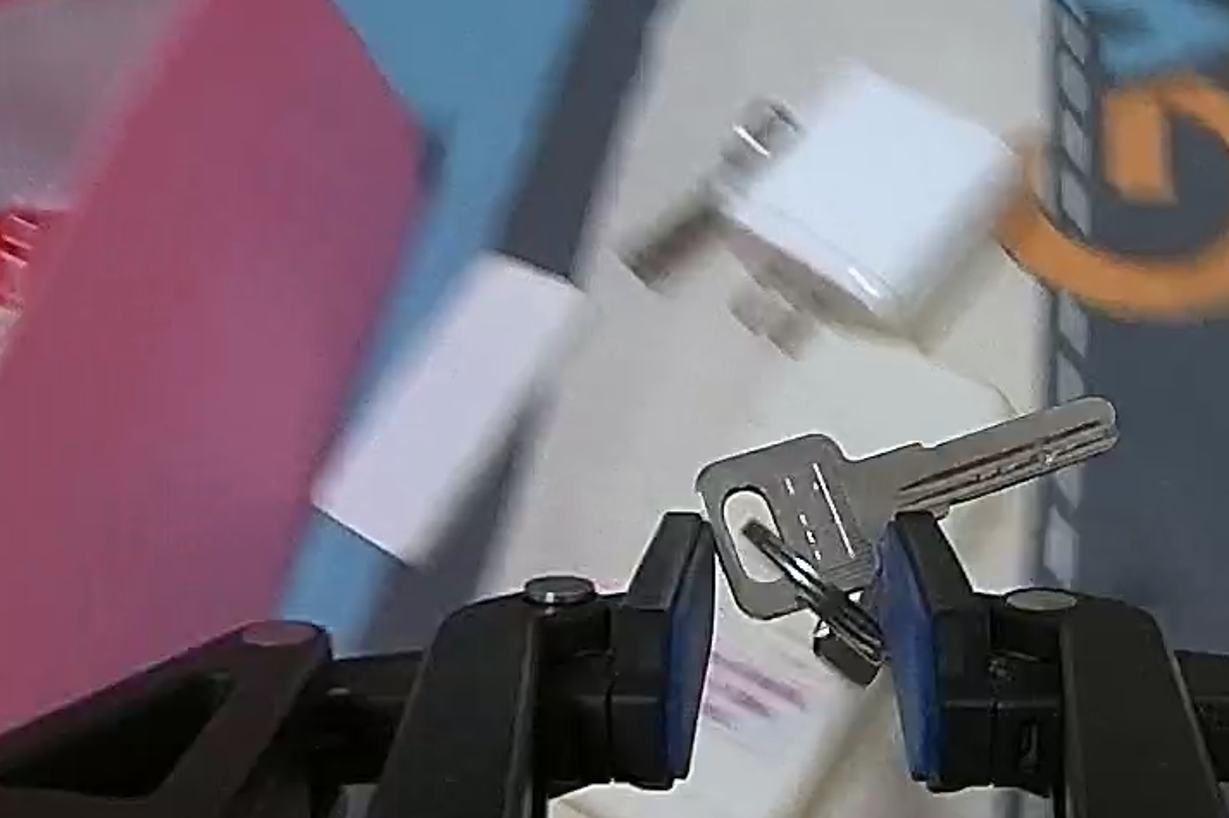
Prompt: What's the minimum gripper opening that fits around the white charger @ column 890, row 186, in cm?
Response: It's about 5.0 centimeters across.

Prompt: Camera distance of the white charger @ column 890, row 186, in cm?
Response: Depth: 29.5 centimeters.

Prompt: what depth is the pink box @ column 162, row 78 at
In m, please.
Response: It's 0.274 meters away.

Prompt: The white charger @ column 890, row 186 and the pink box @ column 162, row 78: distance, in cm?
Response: roughly 17.4 centimeters

